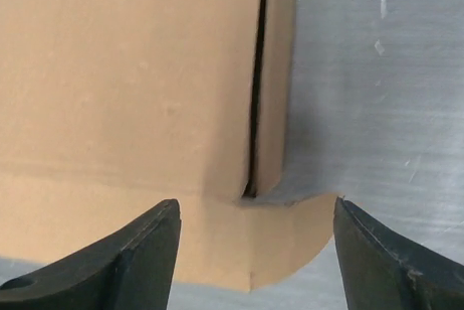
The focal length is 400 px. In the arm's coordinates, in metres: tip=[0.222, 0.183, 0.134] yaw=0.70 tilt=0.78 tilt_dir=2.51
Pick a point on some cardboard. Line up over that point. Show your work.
Cardboard: pixel (108, 42)
Going straight down, the gripper lands at: (297, 164)
Error right in the picture ~ -0.084 m
Error up in the picture ~ 0.069 m
Picture right, in the arm's axes = (cos(yaw), sin(yaw)) = (cos(0.70), sin(0.70)) = (0.765, 0.644)
Picture up, in the arm's axes = (-sin(yaw), cos(yaw)) = (-0.644, 0.765)
Move = error right * picture right + error up * picture up = -0.084 * (0.765, 0.644) + 0.069 * (-0.644, 0.765) = (-0.109, -0.001) m
Target = tip + move = (0.222, 0.183) + (-0.109, -0.001) = (0.113, 0.182) m
Length of the move = sqrt((-0.109)**2 + (-0.001)**2) = 0.109 m
Lined up already (within 0.02 m)? 0.109 >= 0.02, so no
